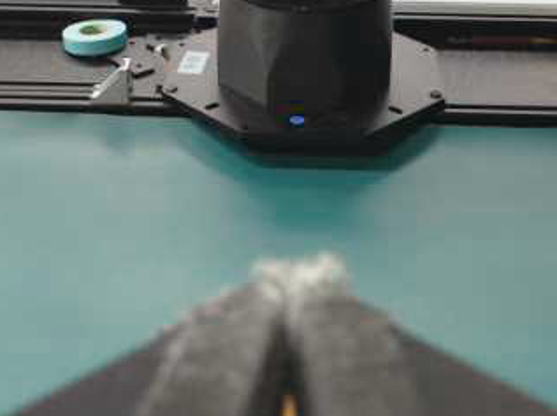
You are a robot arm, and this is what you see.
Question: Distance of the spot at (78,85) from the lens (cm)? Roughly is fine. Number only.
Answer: 88

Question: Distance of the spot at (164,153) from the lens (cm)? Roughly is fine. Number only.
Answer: 79

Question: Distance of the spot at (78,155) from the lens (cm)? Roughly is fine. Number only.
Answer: 79

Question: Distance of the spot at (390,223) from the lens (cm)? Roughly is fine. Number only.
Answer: 72

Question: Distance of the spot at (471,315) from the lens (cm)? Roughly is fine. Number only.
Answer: 63

